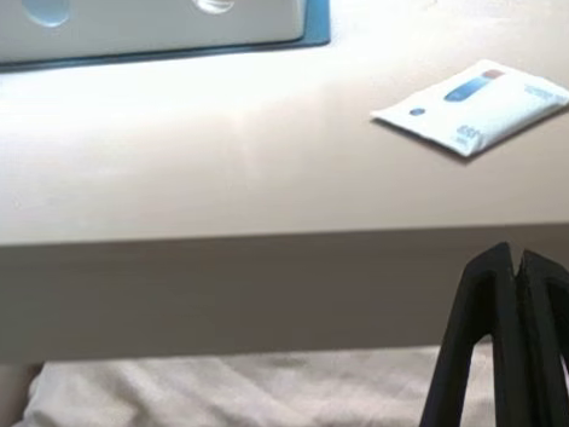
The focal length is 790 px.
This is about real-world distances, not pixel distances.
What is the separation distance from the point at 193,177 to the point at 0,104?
22.9cm

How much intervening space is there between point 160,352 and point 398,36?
35.9 centimetres

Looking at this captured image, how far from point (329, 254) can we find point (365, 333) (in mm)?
66

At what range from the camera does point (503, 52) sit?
0.674 metres

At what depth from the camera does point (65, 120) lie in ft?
2.162

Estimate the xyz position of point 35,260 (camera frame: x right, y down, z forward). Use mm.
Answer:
(-146, 31, 516)

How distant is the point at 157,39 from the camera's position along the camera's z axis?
0.742 metres

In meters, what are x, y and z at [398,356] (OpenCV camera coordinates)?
(0.114, 0.144, 0.791)

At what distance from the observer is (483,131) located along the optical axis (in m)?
0.543

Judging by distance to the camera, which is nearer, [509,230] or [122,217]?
[509,230]

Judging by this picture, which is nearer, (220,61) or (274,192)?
(274,192)

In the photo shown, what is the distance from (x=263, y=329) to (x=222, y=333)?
2.7 centimetres

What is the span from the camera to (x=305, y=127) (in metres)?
0.596

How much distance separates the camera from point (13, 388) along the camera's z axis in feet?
2.921

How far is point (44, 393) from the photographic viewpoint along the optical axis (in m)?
0.860

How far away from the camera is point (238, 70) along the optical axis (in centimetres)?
70.1

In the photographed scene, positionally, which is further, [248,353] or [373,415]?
[373,415]

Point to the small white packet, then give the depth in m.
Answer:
(474, 107), 0.575 m
